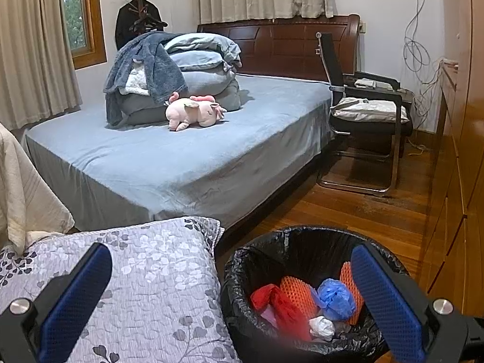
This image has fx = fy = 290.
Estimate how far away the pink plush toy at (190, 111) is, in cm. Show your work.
Actual size ≈ 31.7 cm
Endpoints: (166, 111), (226, 111)
Size in pixels = 226 - 166 = 60 px
Depth = focal length · actual size / size in pixels = 290 · 31.7 / 60 = 153.2 cm
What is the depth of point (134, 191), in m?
0.99
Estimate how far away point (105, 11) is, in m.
2.61
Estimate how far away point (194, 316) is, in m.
0.46
